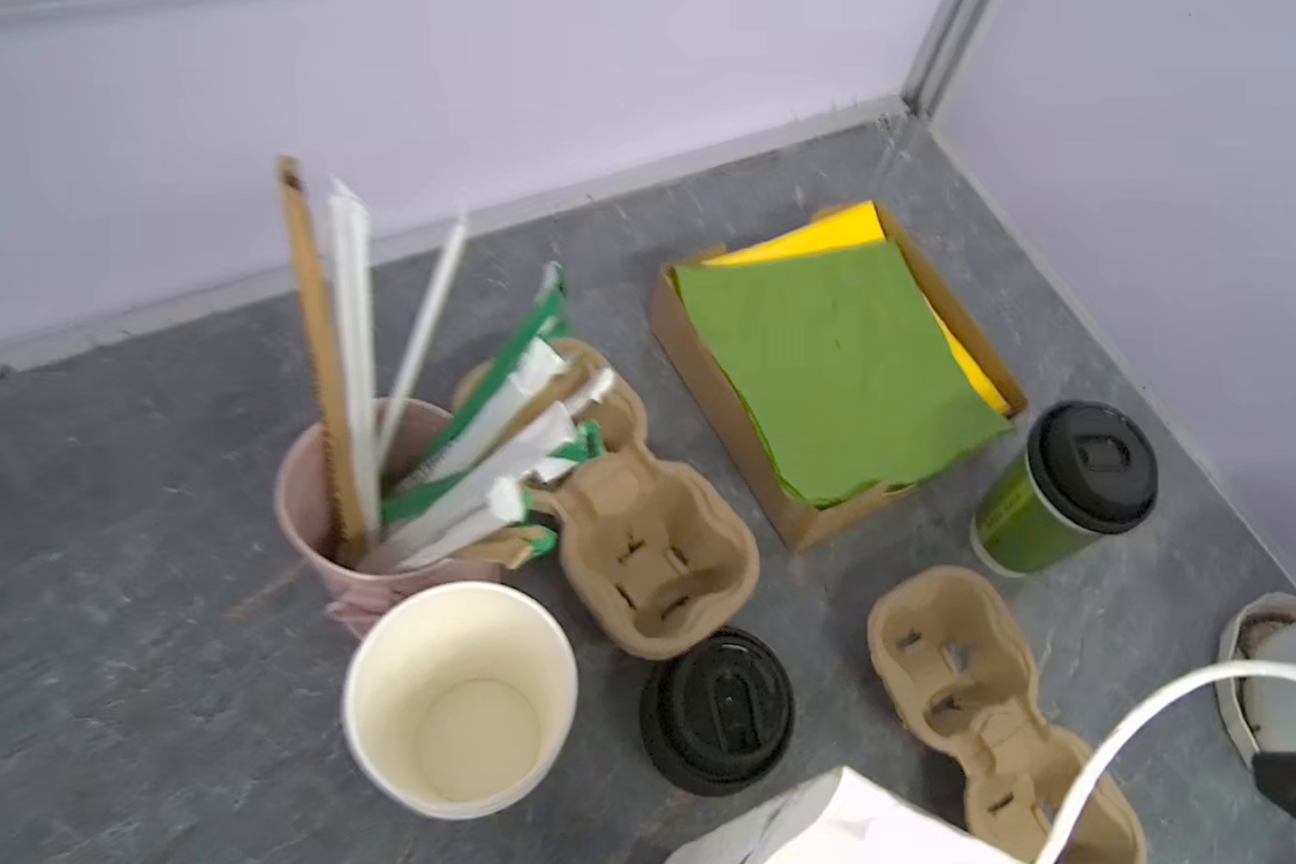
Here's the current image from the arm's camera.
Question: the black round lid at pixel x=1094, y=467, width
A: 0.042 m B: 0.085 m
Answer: B

